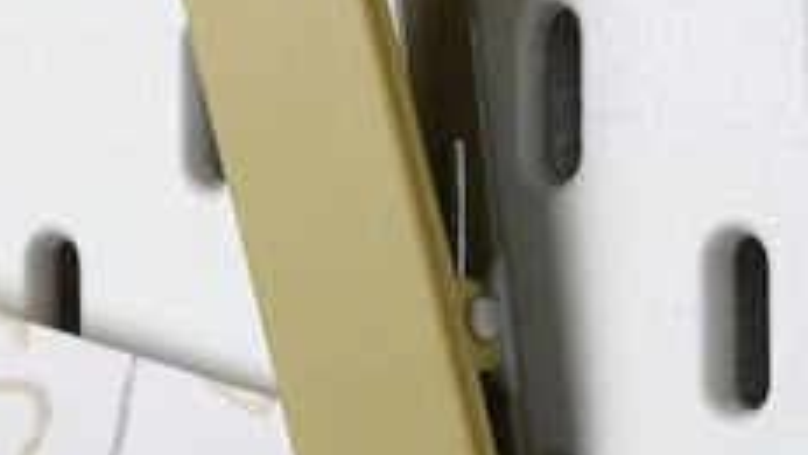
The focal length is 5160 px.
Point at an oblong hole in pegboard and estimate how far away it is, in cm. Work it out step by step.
Location: (736, 323)
Endpoints: (736, 232), (739, 411)
Apparent size = √((739 - 736)² + (411 - 232)²) = 179 px
Physical size ≈ 1.5 cm
Depth = focal length × physical size / apparent size = 5160 × 1.5 / 179 = 43.2 cm
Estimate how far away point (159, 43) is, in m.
0.465
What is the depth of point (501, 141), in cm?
44.4
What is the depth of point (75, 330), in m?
0.475
